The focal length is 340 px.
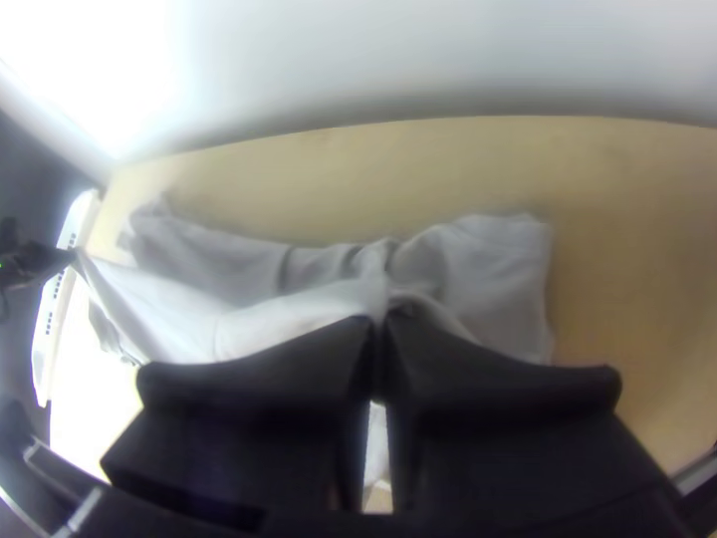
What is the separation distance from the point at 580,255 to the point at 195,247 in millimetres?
378

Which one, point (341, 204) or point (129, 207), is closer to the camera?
point (341, 204)

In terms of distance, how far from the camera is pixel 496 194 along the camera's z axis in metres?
0.254

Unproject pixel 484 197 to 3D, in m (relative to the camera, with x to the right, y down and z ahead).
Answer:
(0.101, -0.056, 0.257)

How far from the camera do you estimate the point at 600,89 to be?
294 millimetres

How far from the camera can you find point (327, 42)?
13.74 inches

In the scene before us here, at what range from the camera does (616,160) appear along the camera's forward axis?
0.214 meters

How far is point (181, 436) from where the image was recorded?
0.125 feet

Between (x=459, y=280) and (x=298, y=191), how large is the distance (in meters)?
0.196

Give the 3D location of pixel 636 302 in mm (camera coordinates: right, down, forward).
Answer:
(194, 31, 182)

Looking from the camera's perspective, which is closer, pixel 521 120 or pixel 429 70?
pixel 521 120

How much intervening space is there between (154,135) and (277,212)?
570 mm

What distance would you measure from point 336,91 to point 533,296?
38.0cm

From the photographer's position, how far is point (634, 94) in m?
0.276

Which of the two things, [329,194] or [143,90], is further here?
[143,90]

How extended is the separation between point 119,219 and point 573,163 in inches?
27.32

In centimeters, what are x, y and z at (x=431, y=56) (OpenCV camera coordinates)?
(8.3, -24.7, 33.7)

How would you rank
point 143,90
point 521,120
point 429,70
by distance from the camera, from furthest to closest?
point 143,90
point 429,70
point 521,120

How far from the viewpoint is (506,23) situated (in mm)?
263

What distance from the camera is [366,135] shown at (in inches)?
13.00

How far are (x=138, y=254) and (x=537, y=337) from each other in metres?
0.480

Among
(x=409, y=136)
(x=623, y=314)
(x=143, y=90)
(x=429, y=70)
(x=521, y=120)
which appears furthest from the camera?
(x=143, y=90)

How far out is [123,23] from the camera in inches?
13.28
